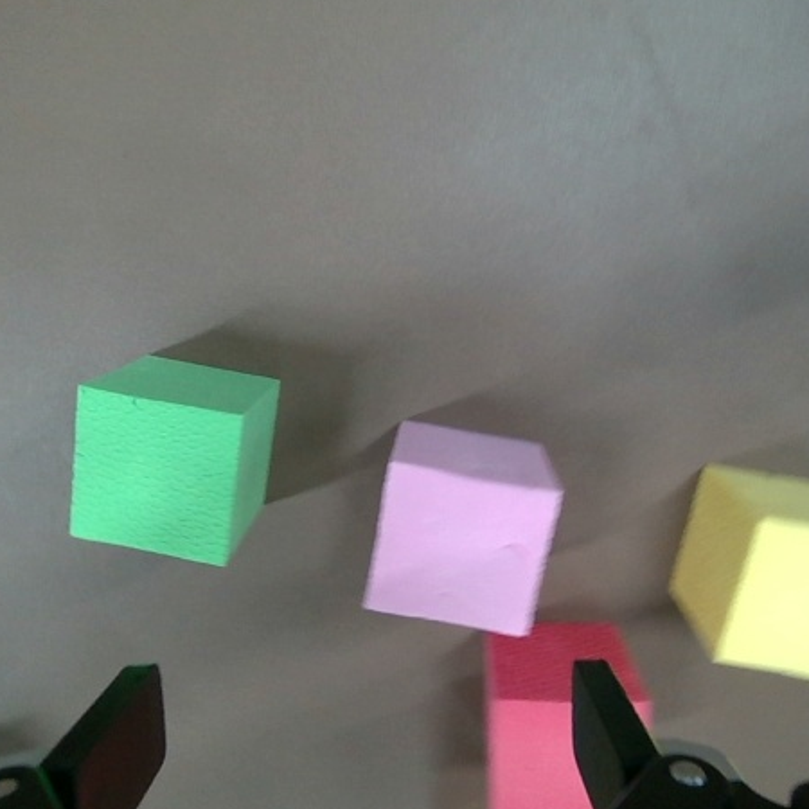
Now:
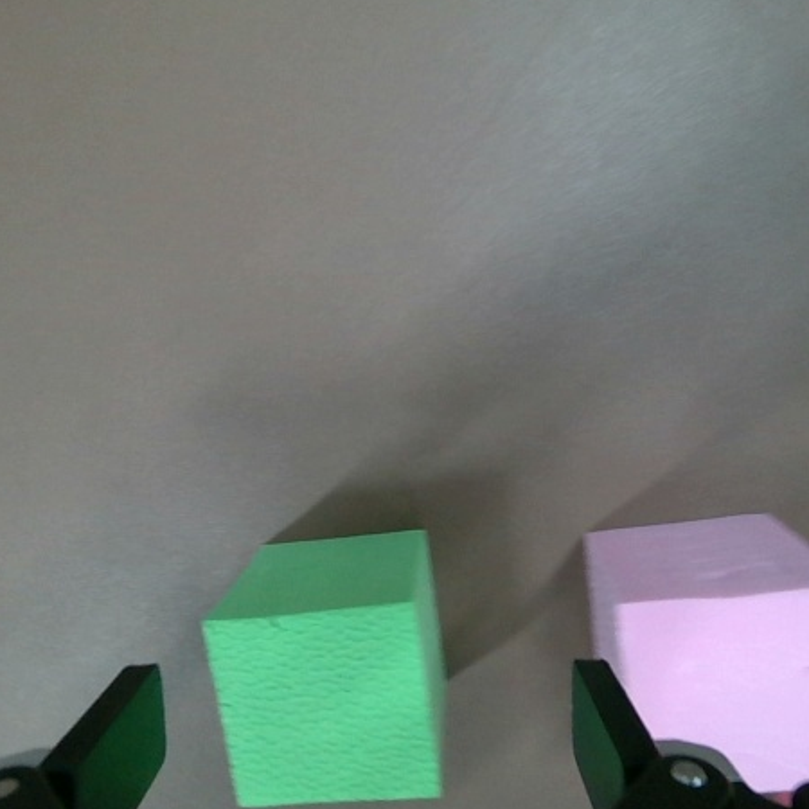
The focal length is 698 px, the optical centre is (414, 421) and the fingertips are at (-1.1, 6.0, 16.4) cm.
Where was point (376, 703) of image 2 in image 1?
[194, 484]
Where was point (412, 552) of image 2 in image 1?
[261, 390]
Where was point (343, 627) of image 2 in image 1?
[185, 420]
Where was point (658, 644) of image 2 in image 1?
[412, 498]
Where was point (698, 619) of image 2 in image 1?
[445, 488]
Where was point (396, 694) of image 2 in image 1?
[211, 481]
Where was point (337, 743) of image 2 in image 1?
[157, 506]
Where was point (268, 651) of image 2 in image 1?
[124, 422]
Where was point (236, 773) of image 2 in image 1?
[74, 509]
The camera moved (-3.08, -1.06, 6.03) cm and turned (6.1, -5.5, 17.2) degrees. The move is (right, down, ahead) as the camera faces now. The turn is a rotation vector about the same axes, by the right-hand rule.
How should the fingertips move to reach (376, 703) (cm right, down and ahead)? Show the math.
Match in image 1: (194, 484)
Lens distortion: small
Corrected for the turn = (194, 484) rotated by (-6.1, 5.5, -17.2) degrees = (300, 609)
Parallax in y = 609 - 703 = -94 px
Pixels from centre = 609 - 421 = 188 px
Depth = (focal length * move down - pixels from centre * move ahead) / parallax = (698 * (-1.06) - 188 * 6.03) / (-94) = (-739.88 - 1133.64) / (-94) = -1873.52 / (-94) = 19.9 cm
Right of the camera = (x - centre x) * depth / focal length = (376 - 414) * 19.9 / 698 = -1.1 cm
Down from the camera = (y - centre y) * depth / focal length = (703 - 421) * 19.9 / 698 = 8.0 cm
Offset = (right, down, depth) - fingertips = (-1.1, 8.0, 19.9) - (-1.1, 6.0, 16.4) = (0.0, 2.0, 3.5) cm
Between the fingers? no
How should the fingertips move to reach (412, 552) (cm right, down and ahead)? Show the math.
Match in image 1: (261, 390)
Lens distortion: small
Corrected for the turn = (261, 390) rotated by (-6.1, 5.5, -17.2) degrees = (337, 499)
Parallax in x = 337 - 412 = -75 px
Pixels from centre = 337 - 414 = -77 px
Depth = (focal length * move right - pixels from centre * move ahead) / parallax = (698 * (-3.08) - (-77) * 6.03) / (-75) = (-2149.84 - (-464.31)) / (-75) = -1685.53 / (-75) = 22.5 cm
Right of the camera = (x - centre x) * depth / focal length = (412 - 414) * 22.5 / 698 = -0.1 cm
Down from the camera = (y - centre y) * depth / focal length = (552 - 421) * 22.5 / 698 = 4.2 cm
Offset = (right, down, depth) - fingertips = (-0.1, 4.2, 22.5) - (-1.1, 6.0, 16.4) = (1.0, -1.8, 6.1) cm
Between the fingers? no
